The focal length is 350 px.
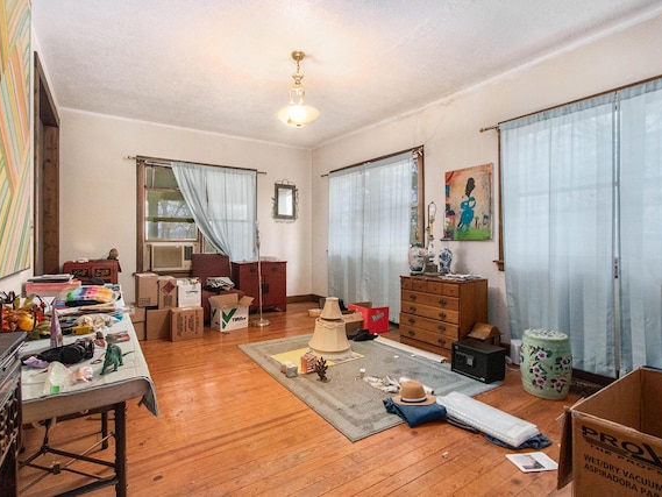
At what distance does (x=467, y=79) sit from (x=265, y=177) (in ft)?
10.8

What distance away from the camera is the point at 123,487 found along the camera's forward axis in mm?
1306

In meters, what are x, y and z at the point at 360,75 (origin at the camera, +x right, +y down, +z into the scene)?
(0.28, -1.67, 3.34)

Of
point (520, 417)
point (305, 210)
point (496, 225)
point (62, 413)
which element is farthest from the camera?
point (305, 210)

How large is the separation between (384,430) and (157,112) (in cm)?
437

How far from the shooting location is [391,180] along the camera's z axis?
4500 mm

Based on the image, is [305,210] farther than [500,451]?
Yes

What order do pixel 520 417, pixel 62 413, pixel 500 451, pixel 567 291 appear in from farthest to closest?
1. pixel 567 291
2. pixel 520 417
3. pixel 500 451
4. pixel 62 413

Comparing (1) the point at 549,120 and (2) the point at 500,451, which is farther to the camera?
(1) the point at 549,120

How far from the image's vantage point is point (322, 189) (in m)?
5.86

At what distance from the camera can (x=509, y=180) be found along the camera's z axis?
127 inches

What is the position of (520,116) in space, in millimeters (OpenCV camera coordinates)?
(1722, -1197, 3188)

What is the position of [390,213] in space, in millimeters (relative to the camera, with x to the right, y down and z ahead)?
(762, -451, 4492)

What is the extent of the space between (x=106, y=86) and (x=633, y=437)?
462 centimetres

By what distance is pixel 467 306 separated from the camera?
322cm

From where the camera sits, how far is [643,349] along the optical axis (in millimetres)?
2417

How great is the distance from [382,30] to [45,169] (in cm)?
381

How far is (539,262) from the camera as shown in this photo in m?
3.02

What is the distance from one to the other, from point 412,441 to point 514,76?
3266 millimetres

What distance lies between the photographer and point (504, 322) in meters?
3.36

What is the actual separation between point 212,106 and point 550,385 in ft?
14.2

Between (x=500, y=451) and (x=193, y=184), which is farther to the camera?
(x=193, y=184)

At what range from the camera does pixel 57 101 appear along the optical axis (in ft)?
12.8
